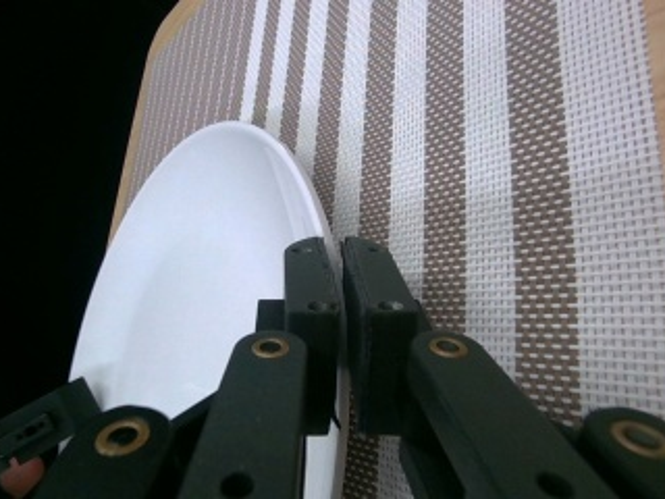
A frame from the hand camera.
What's the depth to the mat located at (499, 188)? Report lengths in inches. Digits only.
4.1

Find the distance between the point at (358, 38) and the camera. Report lengths in inches. Digits only.
6.1

Camera distance of the point at (244, 175)? Report lengths in inches. Digits only.
6.7

What's the distance between the point at (497, 142) and the mat located at (499, 188)? Report lengths in inches. Digits only.
0.5

Find out if the point at (161, 34) is farther than 8.3 in from the camera
Write 1 for yes and 0 for no.
1

